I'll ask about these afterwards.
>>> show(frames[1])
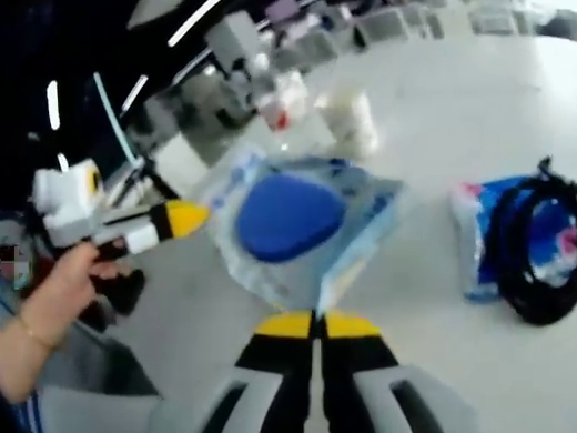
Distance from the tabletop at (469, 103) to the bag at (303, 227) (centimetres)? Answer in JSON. {"result_cm": 33.3}
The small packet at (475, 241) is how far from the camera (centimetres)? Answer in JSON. {"result_cm": 12.6}
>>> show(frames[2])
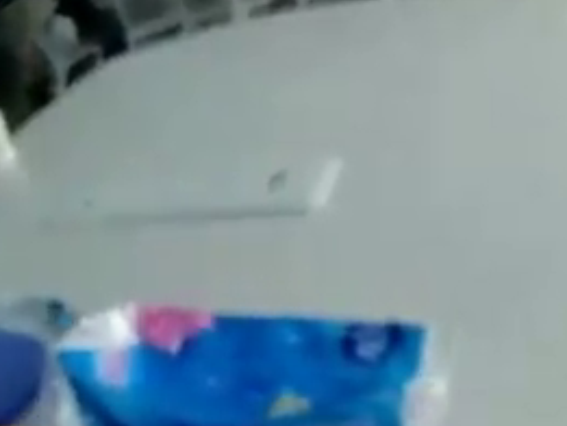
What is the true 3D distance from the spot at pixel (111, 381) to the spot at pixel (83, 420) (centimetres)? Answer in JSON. {"result_cm": 1.9}
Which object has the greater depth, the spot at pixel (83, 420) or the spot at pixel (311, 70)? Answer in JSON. {"result": "spot at pixel (311, 70)"}
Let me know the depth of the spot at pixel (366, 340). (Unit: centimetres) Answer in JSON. {"result_cm": 16.1}
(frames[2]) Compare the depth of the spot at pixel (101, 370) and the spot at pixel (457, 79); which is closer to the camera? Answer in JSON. {"result": "spot at pixel (101, 370)"}
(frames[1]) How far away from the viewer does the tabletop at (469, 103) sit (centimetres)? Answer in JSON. {"result_cm": 25.2}
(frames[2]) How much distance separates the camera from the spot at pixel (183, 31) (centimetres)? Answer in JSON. {"result_cm": 245.7}
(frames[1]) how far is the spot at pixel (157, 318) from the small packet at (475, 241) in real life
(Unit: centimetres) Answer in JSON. {"result_cm": 39.1}
